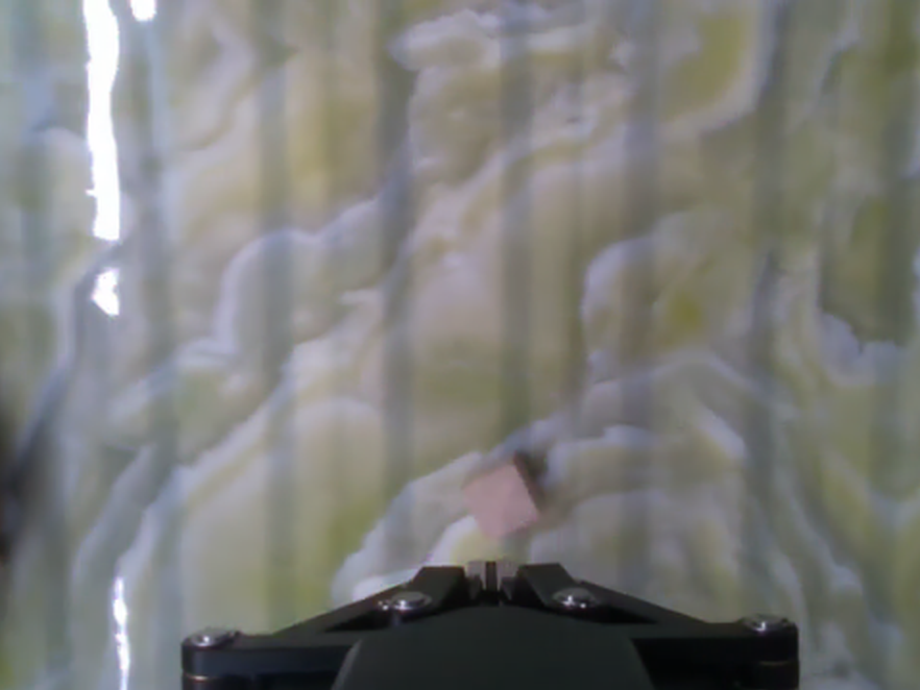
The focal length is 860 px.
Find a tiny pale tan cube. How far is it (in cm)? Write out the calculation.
Pixel: (500, 492)
Edge pixels: (488, 471), (520, 530)
Span in pixels = √((520 - 488)² + (530 - 471)²) = 67 px
Physical span ≈ 2.3 cm
Depth = focal length × physical span / span in pixels = 860 × 2.3 / 67 = 29.5 cm
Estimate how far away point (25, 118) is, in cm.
28.5
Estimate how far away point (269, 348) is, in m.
0.289
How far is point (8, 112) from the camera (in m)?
0.285
